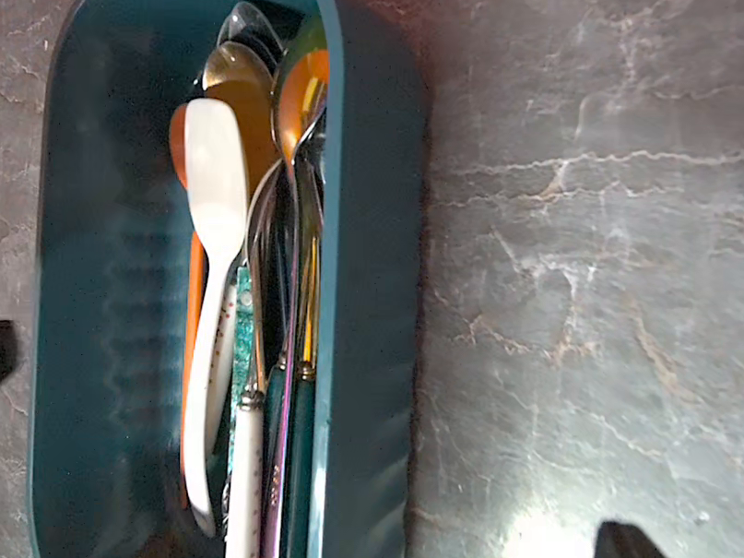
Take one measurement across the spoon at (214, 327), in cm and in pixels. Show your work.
Actual span ≈ 18.0 cm
Opposite edges: (212, 534), (217, 100)
Span in the image = √((217 - 212)² + (534 - 100)²) = 434 px
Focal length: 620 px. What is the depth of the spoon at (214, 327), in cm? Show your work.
Distance from the camera = focal length · actual span / span in the image = 620 · 18.0 / 434 = 25.7 cm
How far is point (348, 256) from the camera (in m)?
0.172
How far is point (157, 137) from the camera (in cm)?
29.6
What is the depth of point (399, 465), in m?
0.214
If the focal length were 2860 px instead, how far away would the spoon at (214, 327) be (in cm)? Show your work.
Distance from the camera = focal length · actual span / span in the image = 2860 · 18.0 / 434 = 118.6 cm
